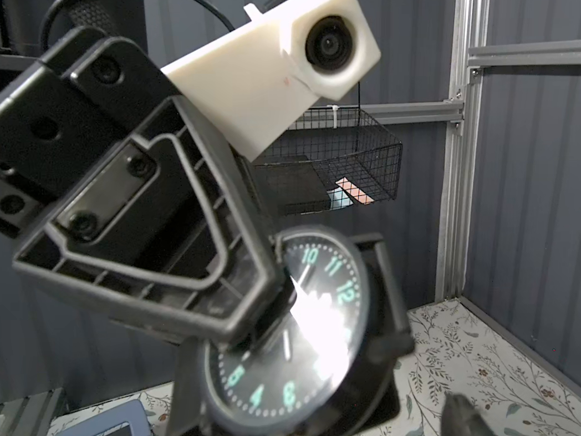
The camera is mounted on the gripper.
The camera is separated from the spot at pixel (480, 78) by 65.7 cm.
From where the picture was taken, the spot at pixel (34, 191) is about 12.8 cm away.
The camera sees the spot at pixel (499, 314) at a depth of 68.8 cm.
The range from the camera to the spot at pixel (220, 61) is 14.0 cm.
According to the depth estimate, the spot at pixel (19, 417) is 61.6 cm from the camera.
